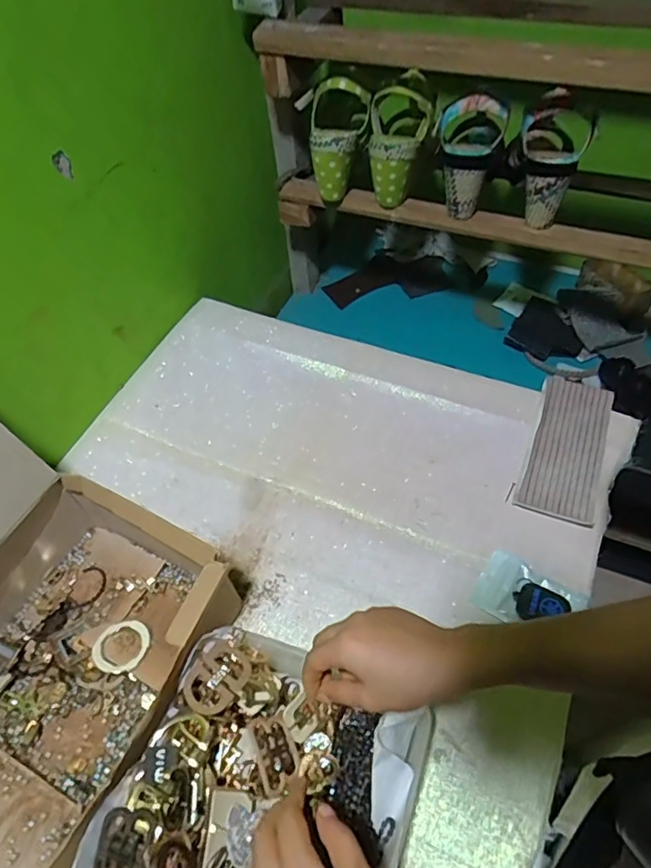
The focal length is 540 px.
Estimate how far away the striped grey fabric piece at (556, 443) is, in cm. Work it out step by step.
Edges: (588, 385), (552, 517)
Actual span across the line of sight ≈ 15.7 cm
Apparent span = √((588 - 552)² + (517 - 385)²) = 137 px
Distance from the camera = focal length · actual span / apparent span = 540 · 15.7 / 137 = 61.9 cm
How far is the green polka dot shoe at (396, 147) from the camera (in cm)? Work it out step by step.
Edges: (417, 92), (379, 205)
Actual span across the line of sight ≈ 15.8 cm
Apparent span = √((417 - 379)² + (205 - 92)²) = 119 px
Distance from the camera = focal length · actual span / apparent span = 540 · 15.8 / 119 = 71.7 cm
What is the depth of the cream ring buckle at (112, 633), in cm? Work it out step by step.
Edges: (91, 647), (149, 647)
Actual span across the line of sight ≈ 5.4 cm
Apparent span = 149 - 91 = 58 px
Distance from the camera = focal length · actual span / apparent span = 540 · 5.4 / 58 = 50.3 cm
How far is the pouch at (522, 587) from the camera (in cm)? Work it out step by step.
Edges: (492, 554), (584, 608)
Actual span across the line of sight ≈ 10.7 cm
Apparent span = √((584 - 492)² + (608 - 554)²) = 107 px
Distance from the camera = focal length · actual span / apparent span = 540 · 10.7 / 107 = 54.0 cm
